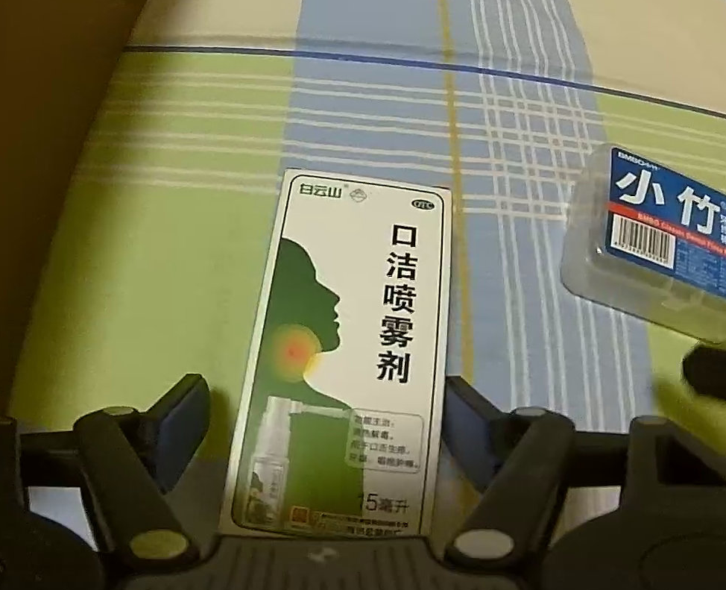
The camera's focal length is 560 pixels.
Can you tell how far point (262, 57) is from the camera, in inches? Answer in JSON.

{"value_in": 9.0}

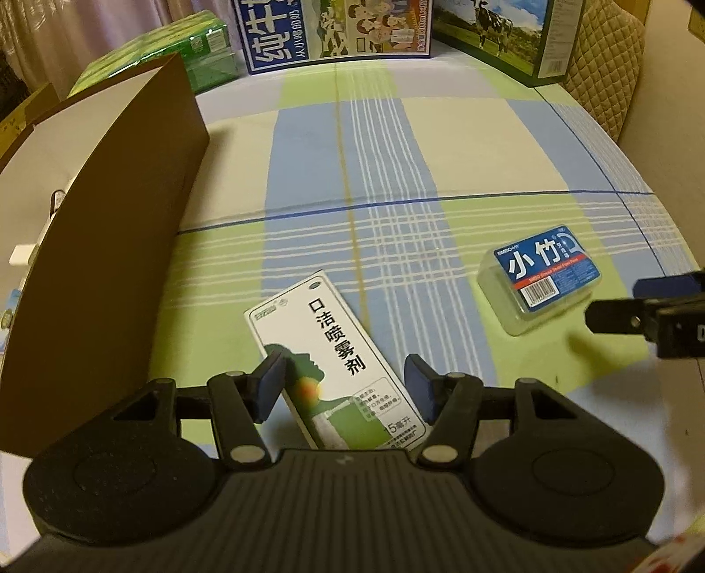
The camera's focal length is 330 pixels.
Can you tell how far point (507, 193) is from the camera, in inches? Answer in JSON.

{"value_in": 10.3}

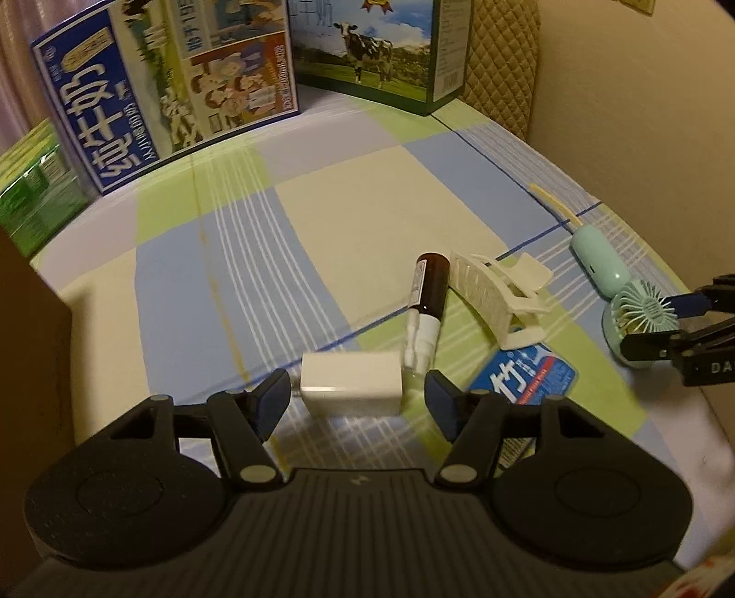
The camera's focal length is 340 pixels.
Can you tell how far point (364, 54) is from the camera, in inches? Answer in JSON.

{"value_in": 14.2}

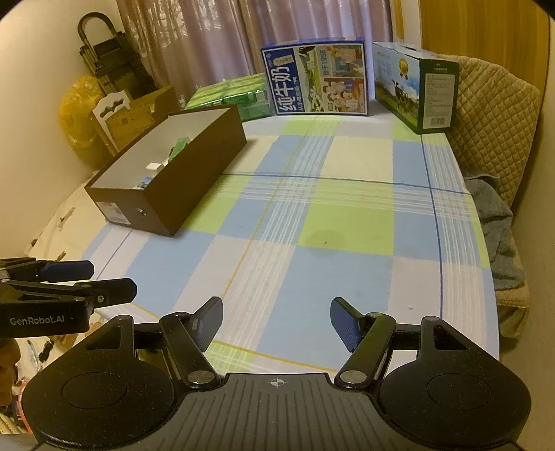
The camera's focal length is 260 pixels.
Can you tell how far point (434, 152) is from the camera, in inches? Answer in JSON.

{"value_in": 19.4}

